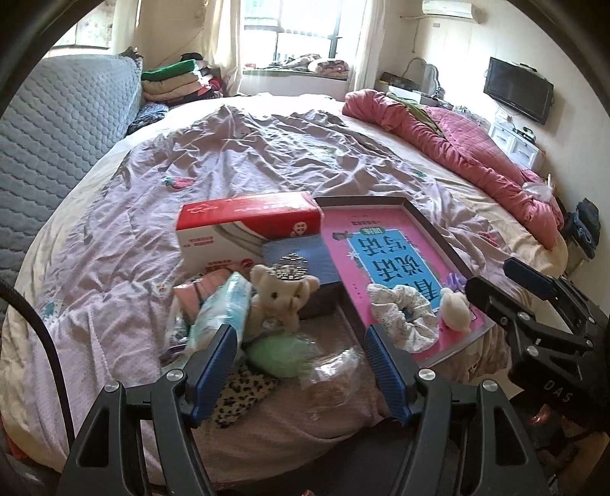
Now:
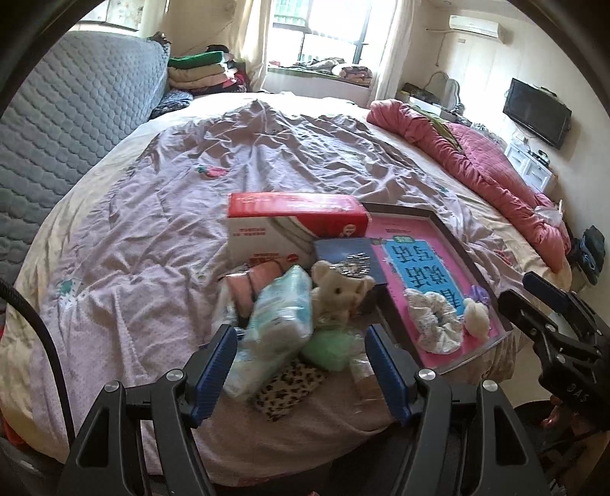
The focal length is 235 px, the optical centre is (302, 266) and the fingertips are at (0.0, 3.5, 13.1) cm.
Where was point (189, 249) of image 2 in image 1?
[153, 263]
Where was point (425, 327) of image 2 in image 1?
[389, 325]
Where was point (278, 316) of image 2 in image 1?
[207, 326]
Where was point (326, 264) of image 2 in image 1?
[262, 268]
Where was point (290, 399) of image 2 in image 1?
[238, 407]
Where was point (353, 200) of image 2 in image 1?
[308, 197]
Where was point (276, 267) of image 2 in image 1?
[227, 274]
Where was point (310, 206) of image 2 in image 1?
[257, 209]
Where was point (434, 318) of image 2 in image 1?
[400, 315]
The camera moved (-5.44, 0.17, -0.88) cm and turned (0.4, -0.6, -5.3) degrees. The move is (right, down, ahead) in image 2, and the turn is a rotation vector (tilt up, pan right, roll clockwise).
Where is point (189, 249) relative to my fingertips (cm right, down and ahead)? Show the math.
Same point in image 1: (153, 263)
Lens distortion: too large to triangulate
Estimated depth ≈ 30.3 cm
Right of the camera ≈ -15.9 cm
Down from the camera ≈ -2.5 cm
From the fingertips = (right, down, depth) − fingertips = (-15.9, -2.5, 30.3) − (0.0, 3.5, 13.1) = (-15.9, -6.0, 17.2) cm
Between the fingers? no
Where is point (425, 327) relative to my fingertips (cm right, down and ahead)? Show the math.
Same point in image 1: (389, 325)
Lens distortion: too large to triangulate
Estimated depth ≈ 24.0 cm
Right of the camera ≈ 14.3 cm
Down from the camera ≈ 7.1 cm
From the fingertips = (right, down, depth) − fingertips = (14.3, 7.1, 24.0) − (0.0, 3.5, 13.1) = (14.3, 3.6, 10.9) cm
Between the fingers? no
